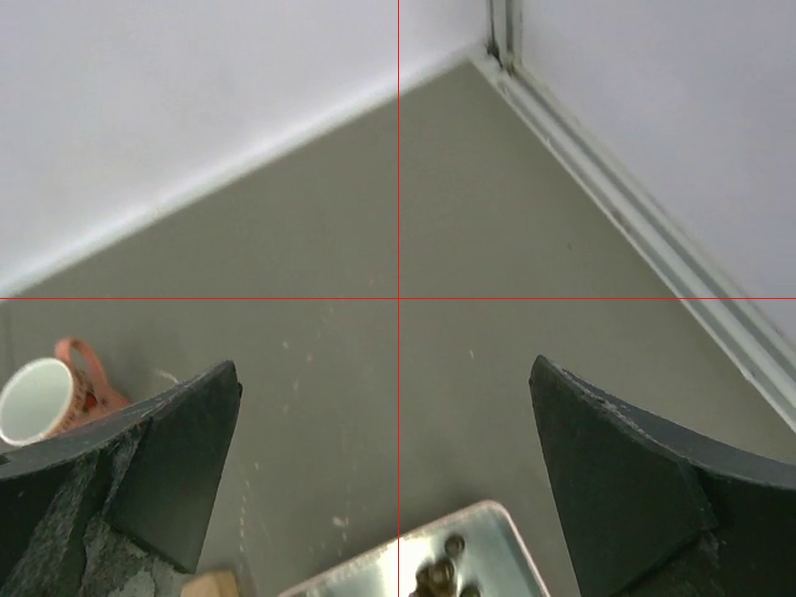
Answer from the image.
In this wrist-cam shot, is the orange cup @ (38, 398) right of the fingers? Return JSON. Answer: {"value": false}
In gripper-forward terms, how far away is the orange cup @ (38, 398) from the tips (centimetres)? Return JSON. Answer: {"value_cm": 11.9}
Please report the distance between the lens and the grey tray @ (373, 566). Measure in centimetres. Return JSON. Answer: {"value_cm": 35.9}
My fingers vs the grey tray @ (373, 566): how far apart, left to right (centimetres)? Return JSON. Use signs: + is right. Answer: {"right_cm": -1.4}
